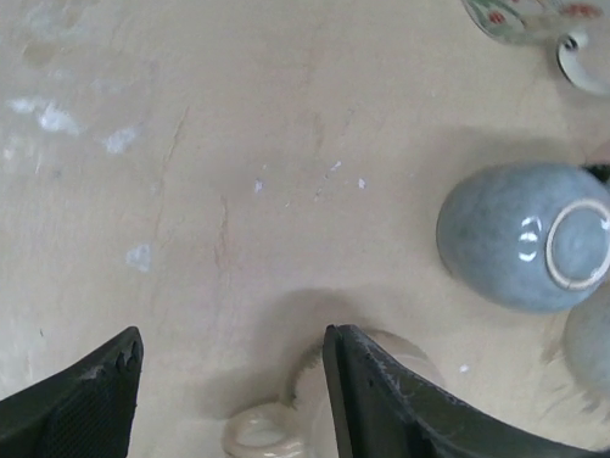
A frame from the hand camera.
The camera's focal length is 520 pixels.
Seen from the camera, point (191, 59) lies at a depth of 308 mm.
The depth at point (9, 84) is 275 mm.
Of point (438, 333) and point (90, 229), nearest the camera position is point (90, 229).
Point (376, 258) appears at a camera distance of 364 mm.
In the real scene, point (490, 258) and point (191, 59) are separated by 213 mm, point to point.
